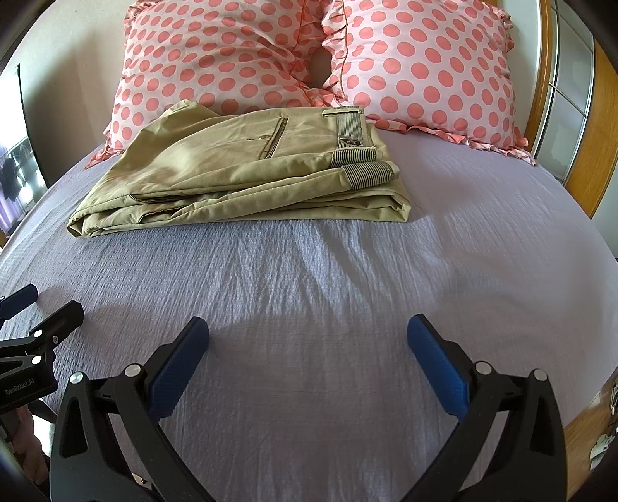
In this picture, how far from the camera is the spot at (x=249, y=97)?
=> 31.7 cm
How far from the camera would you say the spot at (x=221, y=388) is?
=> 9.2 cm
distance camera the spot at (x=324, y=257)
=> 14.6 cm
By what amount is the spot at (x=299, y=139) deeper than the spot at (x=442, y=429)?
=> 14.4 cm
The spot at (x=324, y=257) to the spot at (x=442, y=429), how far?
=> 11.9 cm
